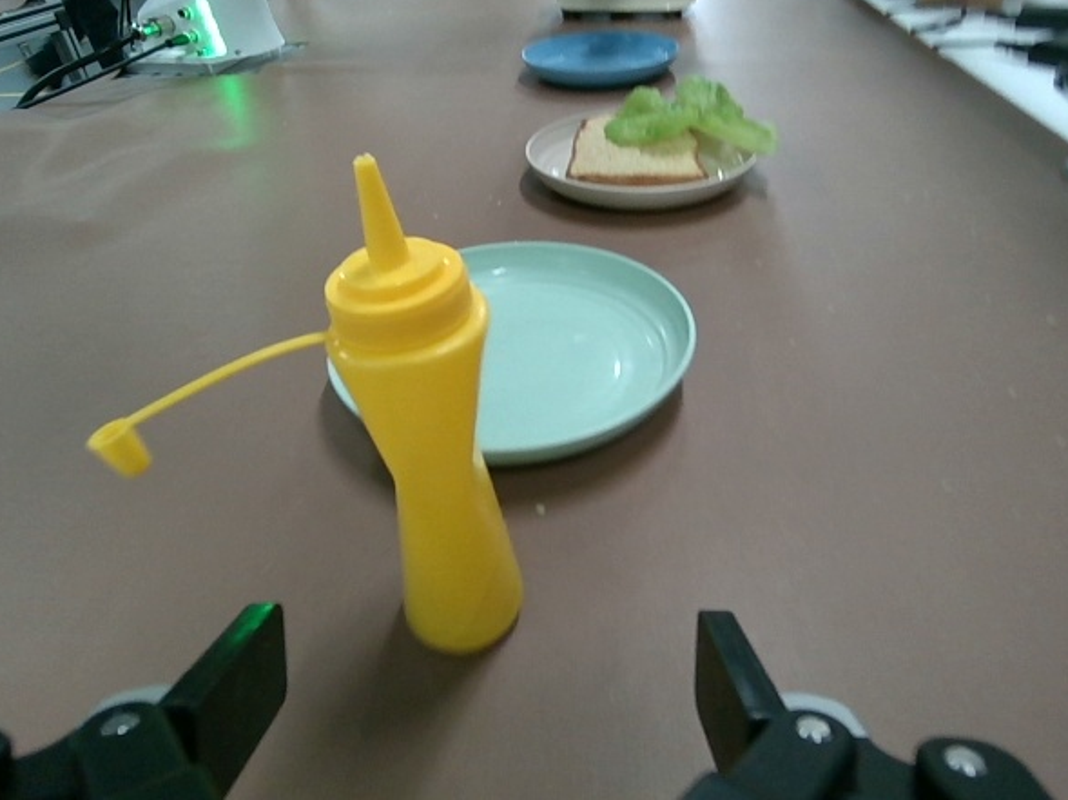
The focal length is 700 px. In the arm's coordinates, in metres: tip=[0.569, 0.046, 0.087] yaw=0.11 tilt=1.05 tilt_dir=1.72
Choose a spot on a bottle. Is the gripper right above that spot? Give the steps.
Bottle: at (403, 341)
Going straight down, the gripper lands at: (525, 789)
Offset right in the image ~ -0.018 m
Offset up in the image ~ 0.039 m
Image right, in the arm's axes = (cos(yaw), sin(yaw)) = (cos(0.11), sin(0.11)) = (0.994, 0.110)
Image up, in the arm's axes = (-sin(yaw), cos(yaw)) = (-0.110, 0.994)
Move = offset right * image right + offset up * image up = -0.018 * (0.994, 0.110) + 0.039 * (-0.110, 0.994) = (-0.022, 0.037) m
Goal = tip + move = (0.569, 0.046) + (-0.022, 0.037) = (0.547, 0.083) m
Length of the move = sqrt((-0.022)**2 + 0.037**2) = 0.043 m
Lined up (within 0.02 m)? 0.043 >= 0.02, so no
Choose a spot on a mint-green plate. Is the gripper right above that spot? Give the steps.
Mint-green plate: at (593, 336)
Going straight down, the gripper lands at: (525, 789)
Offset right in the image ~ 0.038 m
Offset up in the image ~ 0.241 m
Image right, in the arm's axes = (cos(yaw), sin(yaw)) = (cos(0.11), sin(0.11)) = (0.994, 0.110)
Image up, in the arm's axes = (-sin(yaw), cos(yaw)) = (-0.110, 0.994)
Move = offset right * image right + offset up * image up = 0.038 * (0.994, 0.110) + 0.241 * (-0.110, 0.994) = (0.011, 0.244) m
Goal = tip + move = (0.569, 0.046) + (0.011, 0.244) = (0.580, 0.290) m
Length of the move = sqrt(0.011**2 + 0.244**2) = 0.244 m
Lined up (within 0.02 m)? 0.244 >= 0.02, so no
